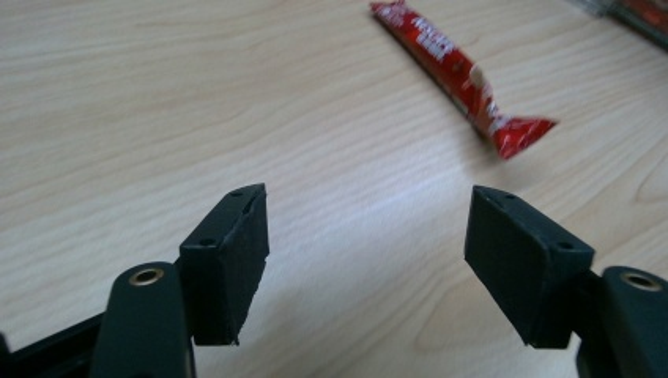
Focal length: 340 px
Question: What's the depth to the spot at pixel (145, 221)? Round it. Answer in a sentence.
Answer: Its depth is about 5 inches.

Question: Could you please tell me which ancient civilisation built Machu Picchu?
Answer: Machu Picchu was built by the Inca civilisation in the fifteenth century.

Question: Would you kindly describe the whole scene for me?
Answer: A slim, shiny red packet with white lettering lies on a light wood-grain surface. Two dark gripper fingers reach in from the lower left and lower right, with an open space between them. Part of another dark and red item is just visible in the top right corner.

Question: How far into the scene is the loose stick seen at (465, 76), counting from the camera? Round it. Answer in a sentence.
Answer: The depth is 7 inches.

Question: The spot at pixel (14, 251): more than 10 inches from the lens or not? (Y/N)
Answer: N

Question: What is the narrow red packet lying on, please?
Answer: A pale wood-grain surface

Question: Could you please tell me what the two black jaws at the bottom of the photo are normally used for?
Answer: Gripping and picking up objects

